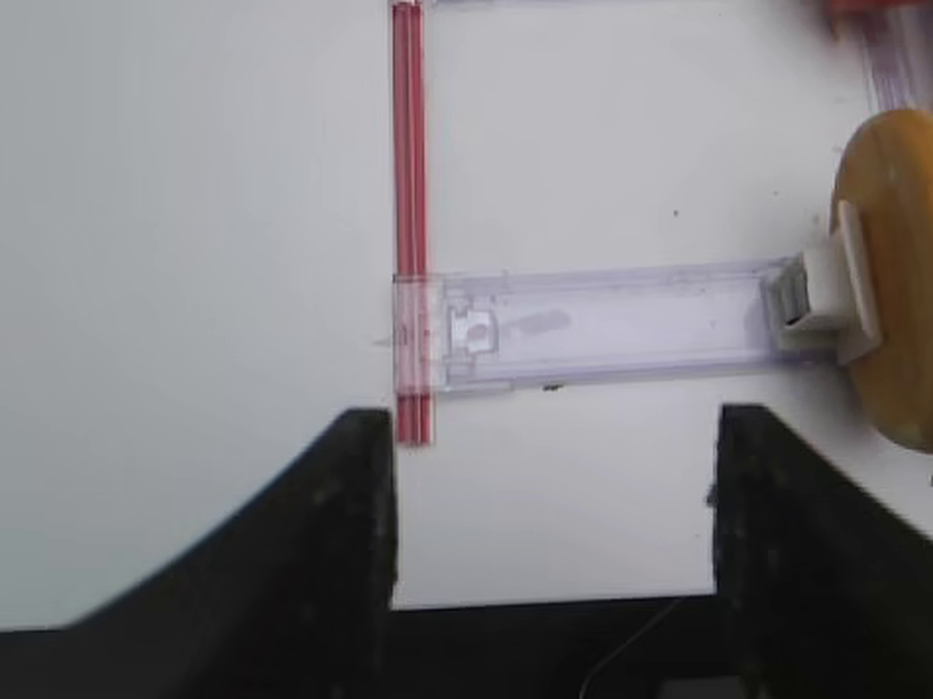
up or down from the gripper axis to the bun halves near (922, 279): down
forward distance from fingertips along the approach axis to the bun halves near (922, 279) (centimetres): 11.0
